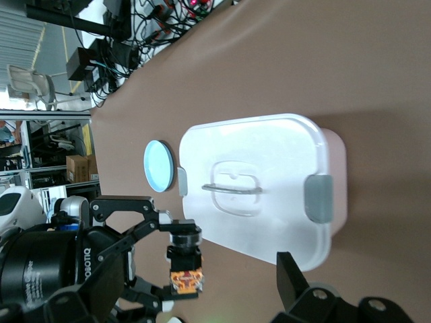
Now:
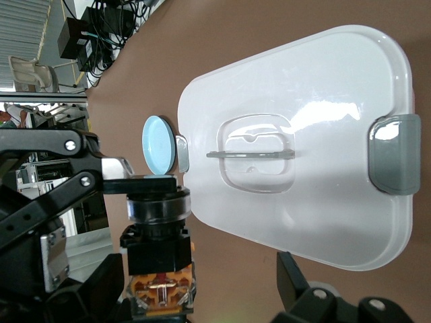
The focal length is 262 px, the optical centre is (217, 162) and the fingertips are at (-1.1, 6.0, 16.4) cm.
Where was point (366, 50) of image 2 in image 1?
[302, 133]
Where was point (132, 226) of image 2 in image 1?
[170, 246]
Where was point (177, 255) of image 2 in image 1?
[195, 263]
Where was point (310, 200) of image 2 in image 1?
[272, 223]
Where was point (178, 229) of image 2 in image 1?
[195, 249]
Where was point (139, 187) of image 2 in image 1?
[177, 228]
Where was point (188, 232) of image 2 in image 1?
[200, 250]
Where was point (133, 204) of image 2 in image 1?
[173, 236]
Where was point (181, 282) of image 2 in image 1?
[196, 276]
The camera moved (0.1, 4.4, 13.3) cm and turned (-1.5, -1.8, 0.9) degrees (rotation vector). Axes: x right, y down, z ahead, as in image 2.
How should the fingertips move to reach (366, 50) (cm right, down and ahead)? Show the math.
In image 1: (302, 133)
Lens distortion: small
Corrected for the turn = (302, 133) rotated by (1.5, 1.8, -0.9) degrees = (311, 124)
Shift in y = 124 - 50 = 74 px
Pixels from centre = 124 - 162 = -38 px
Depth = (focal length × move down - pixels from centre × move ahead) / shift = (262 × 4.4 - (-38) × 13.3) / 74 = (1152.8 - (-505.4)) / 74 = 1658.2 / 74 = 22.4 cm
Right of the camera ≈ 13.0 cm
Down from the camera ≈ -9.8 cm
From the fingertips = (right, down, depth) - fingertips = (13.0, -9.8, 22.4) - (-1.1, 6.0, 16.4) = (14.1, -15.8, 6.0) cm
Would closing now pinch that exact spot? no
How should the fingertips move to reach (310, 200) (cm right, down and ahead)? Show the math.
In image 1: (272, 223)
Lens distortion: small
Corrected for the turn = (272, 223) rotated by (1.5, 1.8, -0.9) degrees = (281, 215)
Shift in x = 281 - 310 = -29 px
Pixels from centre = 281 - 217 = 64 px
Depth = (focal length × move right - pixels from centre × move ahead) / shift = (262 × 0.1 - 64 × 13.3) / (-29) = (26.2 - 851.2) / (-29) = -825 / (-29) = 28.4 cm
Right of the camera = (x - centre x) × depth / focal length = (310 - 217) × 28.4 / 262 = 10.1 cm
Down from the camera = (y - centre y) × depth / focal length = (200 - 162) × 28.4 / 262 = 4.1 cm
From the fingertips = (right, down, depth) - fingertips = (10.1, 4.1, 28.4) - (-1.1, 6.0, 16.4) = (11.2, -1.9, 12.0) cm
Would closing now pinch that exact spot? no
